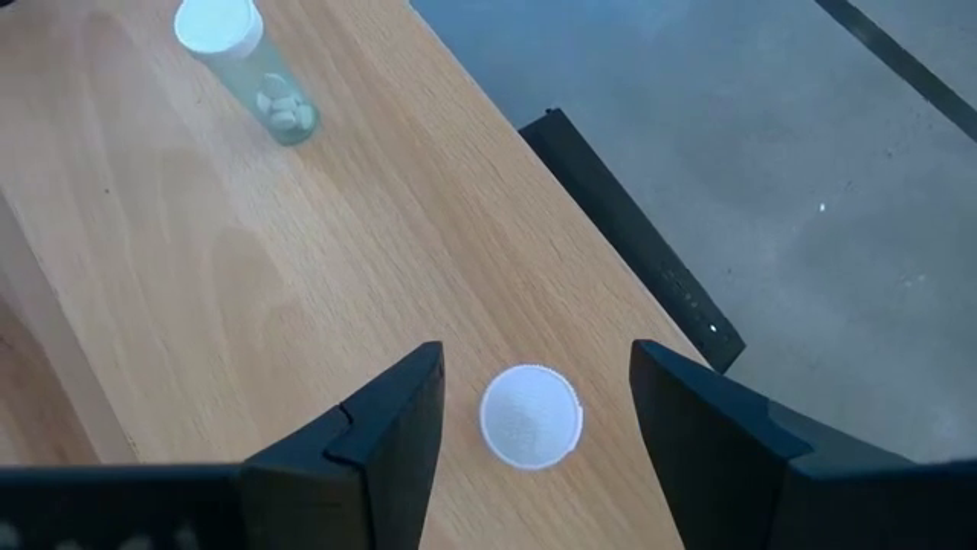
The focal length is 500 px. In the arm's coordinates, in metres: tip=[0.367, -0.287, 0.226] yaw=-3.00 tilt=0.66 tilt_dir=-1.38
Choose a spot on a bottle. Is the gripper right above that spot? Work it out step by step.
Bottle: pixel (219, 25)
Spot straight below the gripper: (542, 371)
Error right in the picture ≈ -0.103 m
Error up in the picture ≈ 0.110 m
Picture right, in the arm's axes = (cos(yaw), sin(yaw)) = (cos(-3.00), sin(-3.00)) = (-0.990, -0.141)
Picture up, in the arm's axes = (-sin(yaw), cos(yaw)) = (0.141, -0.990)
Move = error right × picture right + error up × picture up = -0.103 × (-0.990, -0.141) + 0.110 × (0.141, -0.990) = (0.117, -0.094) m
Target = tip + move = (0.367, -0.287) + (0.117, -0.094) = (0.484, -0.381) m
Length of the move = √(0.117² + (-0.094)²) = 0.150 m
Lined up (within 0.02 m)? 0.150 ≥ 0.02, so no
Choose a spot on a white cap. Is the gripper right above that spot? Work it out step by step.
White cap: pixel (530, 413)
Spot straight below the gripper: (542, 371)
Error right in the picture ≈ -0.004 m
Error up in the picture ≈ -0.011 m
Picture right, in the arm's axes = (cos(yaw), sin(yaw)) = (cos(-3.00), sin(-3.00)) = (-0.990, -0.141)
Picture up, in the arm's axes = (-sin(yaw), cos(yaw)) = (0.141, -0.990)
Move = error right × picture right + error up × picture up = -0.004 × (-0.990, -0.141) + (-0.011) × (0.141, -0.990) = (0.002, 0.011) m
Target = tip + move = (0.367, -0.287) + (0.002, 0.011) = (0.369, -0.276) m
Length of the move = √(0.002² + 0.011²) = 0.011 m
Lined up (within 0.02 m)? 0.011 < 0.02, so yes
